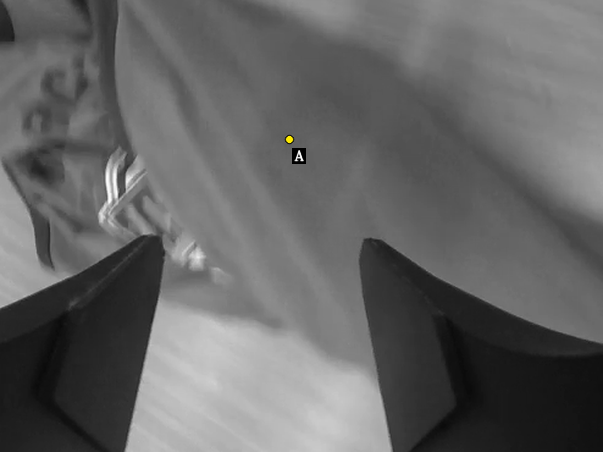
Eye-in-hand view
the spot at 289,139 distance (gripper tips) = 8.3 centimetres
